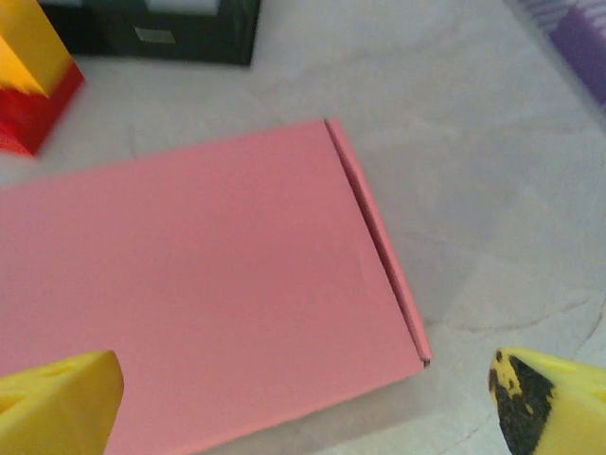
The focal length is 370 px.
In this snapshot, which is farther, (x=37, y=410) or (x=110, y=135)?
(x=110, y=135)

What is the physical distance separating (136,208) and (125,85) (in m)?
0.117

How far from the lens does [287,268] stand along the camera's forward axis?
0.160 meters

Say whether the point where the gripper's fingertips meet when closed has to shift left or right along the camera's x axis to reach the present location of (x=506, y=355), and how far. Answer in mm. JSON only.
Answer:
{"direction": "right", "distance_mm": 47}

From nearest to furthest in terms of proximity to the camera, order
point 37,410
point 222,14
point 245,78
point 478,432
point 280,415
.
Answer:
1. point 37,410
2. point 280,415
3. point 478,432
4. point 222,14
5. point 245,78

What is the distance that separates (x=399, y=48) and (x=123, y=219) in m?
0.218

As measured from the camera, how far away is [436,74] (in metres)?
0.254

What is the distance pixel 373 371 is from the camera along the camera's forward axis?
5.65 inches

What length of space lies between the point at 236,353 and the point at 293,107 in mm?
157

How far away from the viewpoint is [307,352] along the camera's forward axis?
0.480ft

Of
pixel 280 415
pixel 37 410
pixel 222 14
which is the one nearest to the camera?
pixel 37 410

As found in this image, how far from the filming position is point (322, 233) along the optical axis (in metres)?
0.167

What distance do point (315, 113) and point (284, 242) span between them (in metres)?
0.108

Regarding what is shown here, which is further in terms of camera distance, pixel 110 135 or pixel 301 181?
pixel 110 135

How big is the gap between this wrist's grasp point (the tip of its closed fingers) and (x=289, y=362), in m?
0.055

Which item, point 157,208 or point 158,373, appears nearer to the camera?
point 158,373

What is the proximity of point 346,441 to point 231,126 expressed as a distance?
18.0 cm

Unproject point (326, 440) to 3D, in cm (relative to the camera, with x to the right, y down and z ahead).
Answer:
(1.2, 9.0, 15.8)

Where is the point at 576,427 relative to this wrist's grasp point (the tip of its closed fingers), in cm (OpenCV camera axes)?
(4.8, 0.0, -2.7)

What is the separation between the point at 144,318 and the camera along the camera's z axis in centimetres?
15.3

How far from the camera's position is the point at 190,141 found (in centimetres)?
22.3

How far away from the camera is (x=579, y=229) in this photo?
0.675 feet

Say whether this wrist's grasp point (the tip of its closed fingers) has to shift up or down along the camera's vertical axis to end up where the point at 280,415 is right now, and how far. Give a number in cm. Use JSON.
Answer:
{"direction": "down", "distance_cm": 3.5}

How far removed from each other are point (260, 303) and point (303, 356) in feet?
0.090

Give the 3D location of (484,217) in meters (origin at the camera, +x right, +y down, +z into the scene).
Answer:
(0.104, -0.006, 0.207)

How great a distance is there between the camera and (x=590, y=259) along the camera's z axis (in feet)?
0.650

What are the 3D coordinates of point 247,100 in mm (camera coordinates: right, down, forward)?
(-33, -83, 239)
